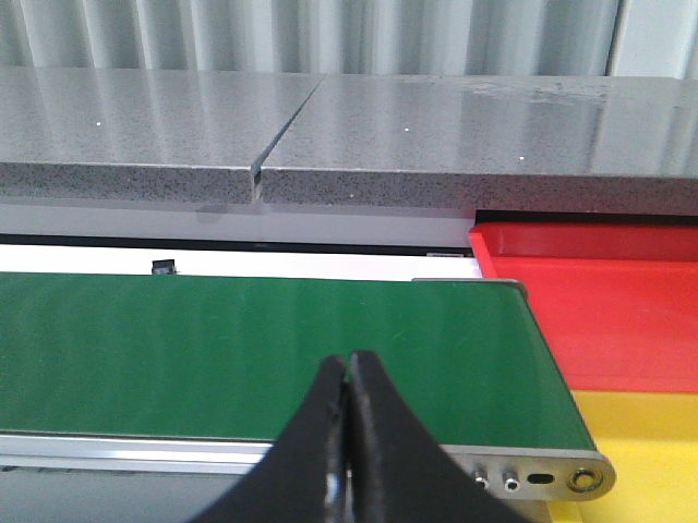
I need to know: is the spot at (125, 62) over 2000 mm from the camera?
no
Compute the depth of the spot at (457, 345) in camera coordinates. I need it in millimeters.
Looks like 312 mm.
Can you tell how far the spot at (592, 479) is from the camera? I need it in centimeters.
That's 24.0 cm.
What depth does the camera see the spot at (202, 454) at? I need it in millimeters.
It's roughly 249 mm from the lens.
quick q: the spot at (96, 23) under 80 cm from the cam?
no
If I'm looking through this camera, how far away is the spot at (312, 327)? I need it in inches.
About 12.9 in.
